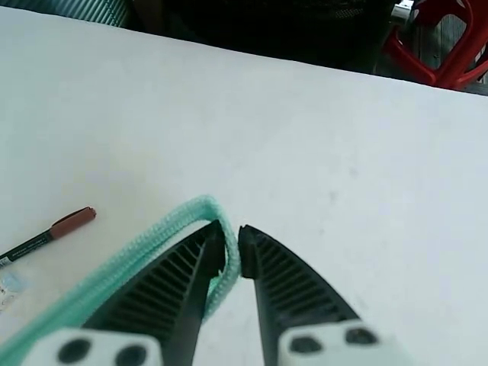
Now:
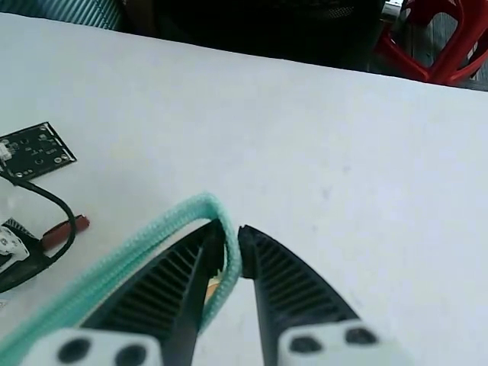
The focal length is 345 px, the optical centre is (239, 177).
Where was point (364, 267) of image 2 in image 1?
[366, 270]
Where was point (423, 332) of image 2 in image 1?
[423, 337]
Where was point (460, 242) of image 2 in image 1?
[463, 248]
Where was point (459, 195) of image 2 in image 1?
[463, 201]
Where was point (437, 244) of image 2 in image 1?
[440, 249]
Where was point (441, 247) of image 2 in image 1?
[444, 253]
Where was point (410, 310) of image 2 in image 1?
[411, 315]
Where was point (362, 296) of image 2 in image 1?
[363, 299]
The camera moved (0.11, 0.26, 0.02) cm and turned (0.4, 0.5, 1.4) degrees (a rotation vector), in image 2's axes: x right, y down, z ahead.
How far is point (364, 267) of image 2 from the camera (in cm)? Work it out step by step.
In image 1: (366, 270)
Lens distortion: small
With the camera's turn undone = (366, 270) rotated by (-0.4, -0.5, -1.4) degrees = (365, 269)
Shift in y = 269 - 267 = 2 px, too small to triangulate
Depth by eye: about 29.1 cm
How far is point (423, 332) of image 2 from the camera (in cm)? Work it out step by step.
In image 1: (423, 337)
Lens distortion: small
With the camera's turn undone = (423, 337) rotated by (-0.4, -0.5, -1.4) degrees = (424, 335)
Shift in y = 335 - 332 = 3 px, too small to triangulate
Depth by eye: about 27.8 cm
